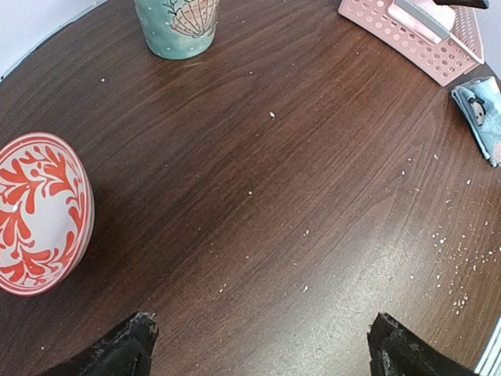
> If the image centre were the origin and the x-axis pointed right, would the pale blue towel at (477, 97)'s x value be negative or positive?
positive
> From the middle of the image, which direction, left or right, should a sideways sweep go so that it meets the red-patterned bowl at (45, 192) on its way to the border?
left
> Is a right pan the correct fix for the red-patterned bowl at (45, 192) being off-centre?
no
